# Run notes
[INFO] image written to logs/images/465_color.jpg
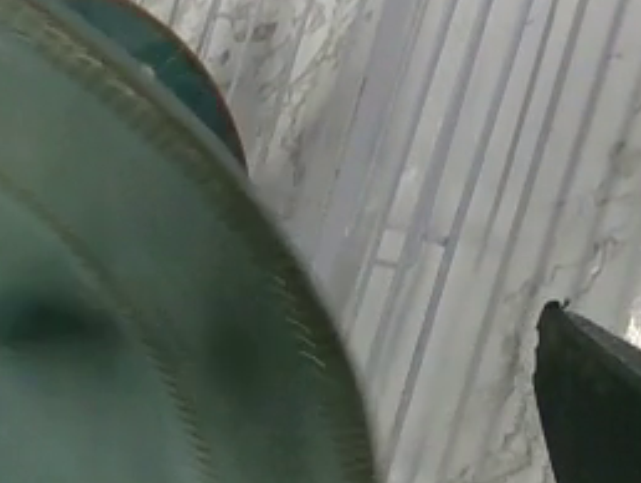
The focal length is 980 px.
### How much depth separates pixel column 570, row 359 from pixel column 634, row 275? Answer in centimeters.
19.3 cm.

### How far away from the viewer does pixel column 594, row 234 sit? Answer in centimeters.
34.1 cm.

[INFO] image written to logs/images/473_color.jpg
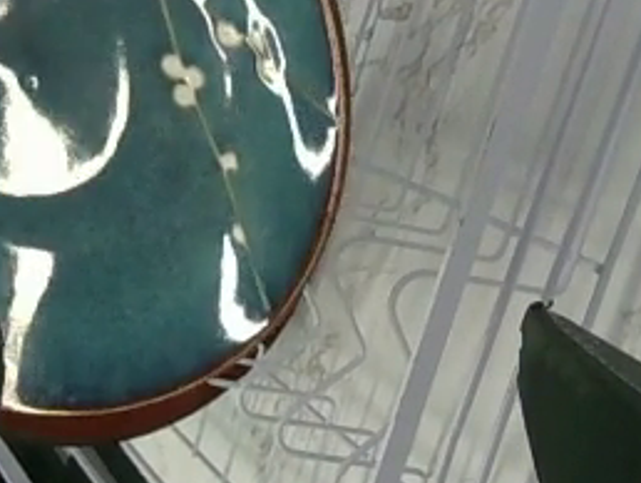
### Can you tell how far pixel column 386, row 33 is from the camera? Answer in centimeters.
45.9 cm.

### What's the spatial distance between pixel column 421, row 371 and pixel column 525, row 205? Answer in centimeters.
14.4 cm.

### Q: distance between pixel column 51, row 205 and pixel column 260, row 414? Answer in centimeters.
23.6 cm.

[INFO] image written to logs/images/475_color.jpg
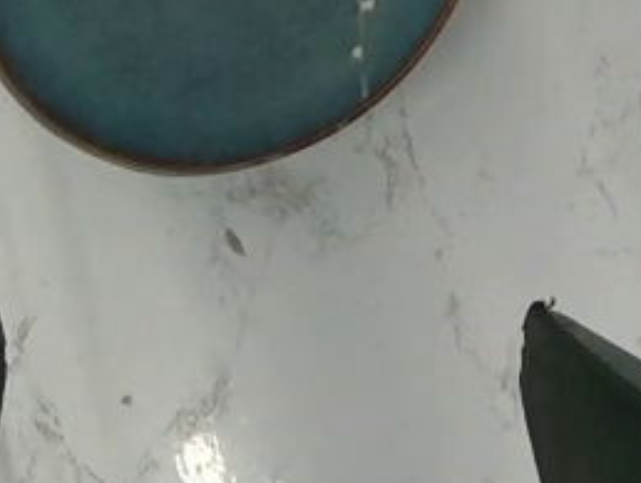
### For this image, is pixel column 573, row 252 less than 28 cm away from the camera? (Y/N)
N.

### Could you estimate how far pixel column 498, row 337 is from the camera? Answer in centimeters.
37.4 cm.

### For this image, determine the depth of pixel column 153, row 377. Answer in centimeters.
40.4 cm.

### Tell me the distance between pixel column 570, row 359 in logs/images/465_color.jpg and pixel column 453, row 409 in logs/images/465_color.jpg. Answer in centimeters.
23.2 cm.

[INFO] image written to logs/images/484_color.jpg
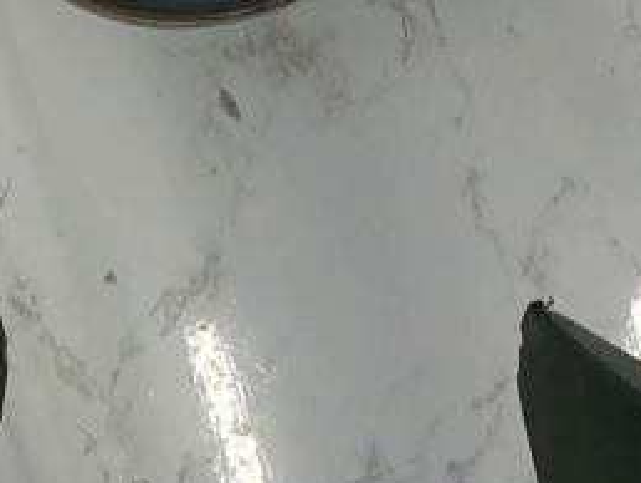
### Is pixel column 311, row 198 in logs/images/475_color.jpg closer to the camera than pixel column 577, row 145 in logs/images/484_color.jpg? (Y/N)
N.

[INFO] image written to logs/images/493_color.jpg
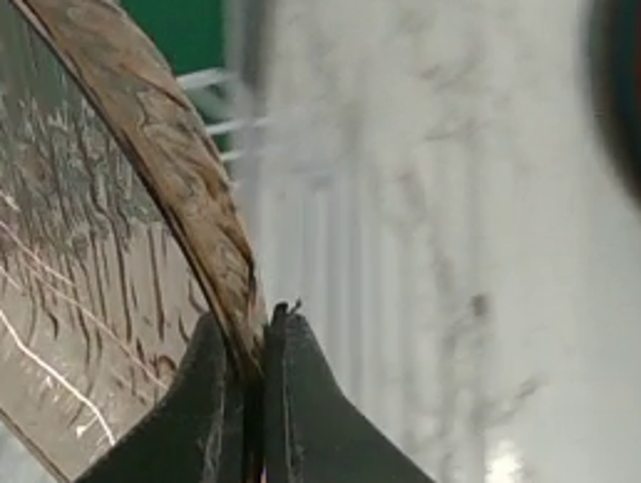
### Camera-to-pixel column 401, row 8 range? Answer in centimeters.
46.9 cm.

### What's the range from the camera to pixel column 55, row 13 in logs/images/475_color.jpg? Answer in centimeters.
39.1 cm.

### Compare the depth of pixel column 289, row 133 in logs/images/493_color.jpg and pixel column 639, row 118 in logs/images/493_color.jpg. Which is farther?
Pixel column 289, row 133 in logs/images/493_color.jpg.

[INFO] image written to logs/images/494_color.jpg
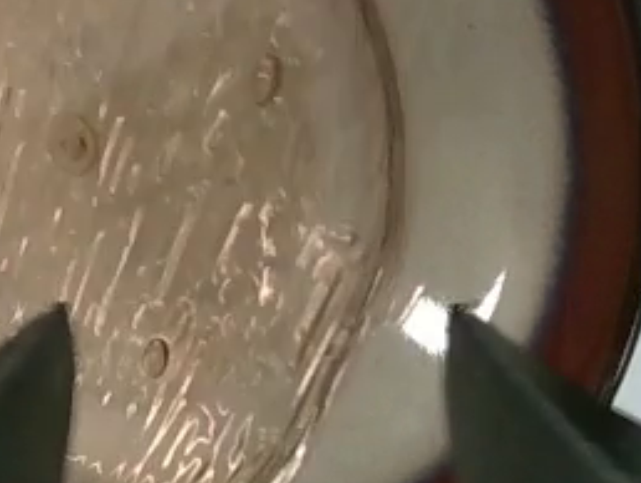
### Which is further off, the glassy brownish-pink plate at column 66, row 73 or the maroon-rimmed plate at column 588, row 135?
The glassy brownish-pink plate.

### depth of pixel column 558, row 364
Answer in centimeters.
16.8 cm.

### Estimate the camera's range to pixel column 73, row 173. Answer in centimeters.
20.3 cm.

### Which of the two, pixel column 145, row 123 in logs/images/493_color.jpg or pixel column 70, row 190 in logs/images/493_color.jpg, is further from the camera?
Pixel column 70, row 190 in logs/images/493_color.jpg.

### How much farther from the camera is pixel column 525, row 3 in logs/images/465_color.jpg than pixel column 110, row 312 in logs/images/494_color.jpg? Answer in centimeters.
16.2 cm.

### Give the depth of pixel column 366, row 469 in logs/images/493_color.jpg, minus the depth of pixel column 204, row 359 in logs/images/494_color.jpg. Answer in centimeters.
-11.6 cm.

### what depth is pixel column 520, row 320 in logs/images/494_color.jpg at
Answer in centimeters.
17.3 cm.

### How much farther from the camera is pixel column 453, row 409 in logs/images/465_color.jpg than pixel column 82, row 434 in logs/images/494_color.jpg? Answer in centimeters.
14.4 cm.

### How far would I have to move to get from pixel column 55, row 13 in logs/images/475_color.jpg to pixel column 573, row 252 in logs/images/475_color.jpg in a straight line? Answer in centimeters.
22.6 cm.

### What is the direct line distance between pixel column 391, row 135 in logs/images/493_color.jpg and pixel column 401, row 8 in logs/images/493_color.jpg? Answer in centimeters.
6.3 cm.

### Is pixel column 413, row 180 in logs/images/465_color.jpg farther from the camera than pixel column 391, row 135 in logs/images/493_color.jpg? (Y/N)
N.

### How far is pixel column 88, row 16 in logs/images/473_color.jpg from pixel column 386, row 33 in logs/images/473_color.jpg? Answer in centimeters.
23.2 cm.

